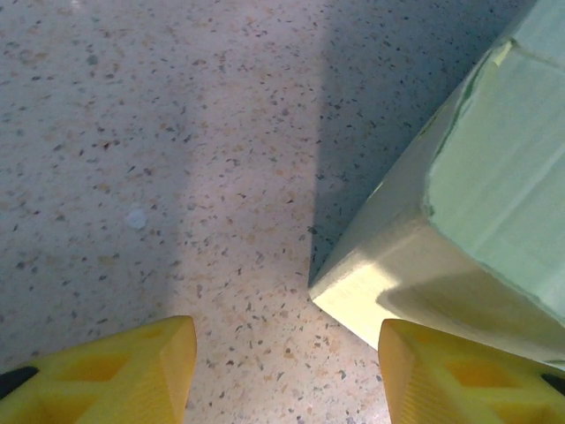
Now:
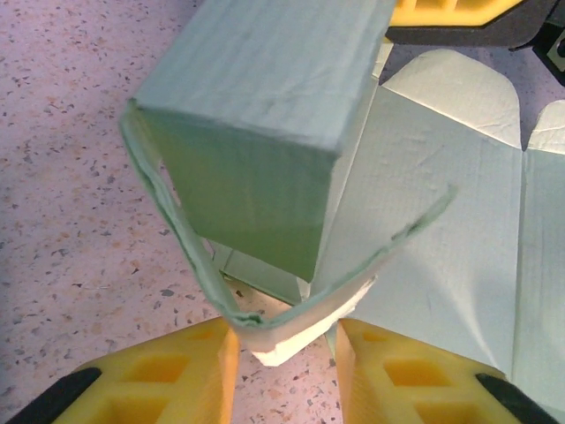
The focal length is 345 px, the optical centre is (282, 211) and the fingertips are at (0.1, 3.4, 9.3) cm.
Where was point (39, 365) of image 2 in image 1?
[201, 252]
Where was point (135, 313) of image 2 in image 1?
[283, 237]
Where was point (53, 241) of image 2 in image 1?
[230, 149]
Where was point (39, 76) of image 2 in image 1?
out of view
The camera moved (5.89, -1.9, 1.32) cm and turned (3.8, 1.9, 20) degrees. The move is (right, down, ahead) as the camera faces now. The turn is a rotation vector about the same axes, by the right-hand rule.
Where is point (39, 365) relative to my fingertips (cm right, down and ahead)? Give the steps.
Match in image 1: (201, 252)
Lens distortion: small
Without the rotation = (201, 252) rotated by (-3.8, -1.9, -20) degrees = (211, 303)
Parallax in x = 211 - 39 = 172 px
Pixels from centre = 211 - 282 = -71 px
Depth = (focal length * move right - pixels from centre * move ahead) / parallax = (345 * 5.89 - (-71) * 1.32) / 172 = (2032.05 - (-93.72)) / 172 = 2125.77 / 172 = 12.4 cm
Right of the camera ≈ -8.9 cm
Down from the camera ≈ 5.6 cm
Offset = (right, down, depth) - fingertips = (-8.9, 5.6, 12.4) - (0.1, 3.4, 9.3) = (-9.0, 2.2, 3.1) cm
Between the fingers? no
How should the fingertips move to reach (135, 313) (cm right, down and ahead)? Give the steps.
Match in image 1: (283, 237)
Lens distortion: small
Without the rotation = (283, 237) rotated by (-3.8, -1.9, -20) degrees = (285, 260)
Parallax in x = 285 - 135 = 150 px
Pixels from centre = 285 - 282 = 3 px
Depth = (focal length * move right - pixels from centre * move ahead) / parallax = (345 * 5.89 - 3 * 1.32) / 150 = (2032.05 - 3.96) / 150 = 2028.09 / 150 = 13.5 cm
Right of the camera = (x - centre x) * depth / focal length = (135 - 282) * 13.5 / 345 = -5.8 cm
Down from the camera = (y - centre y) * depth / focal length = (313 - 211) * 13.5 / 345 = 4.0 cm
Offset = (right, down, depth) - fingertips = (-5.8, 4.0, 13.5) - (0.1, 3.4, 9.3) = (-5.9, 0.6, 4.2) cm
Between the fingers? no
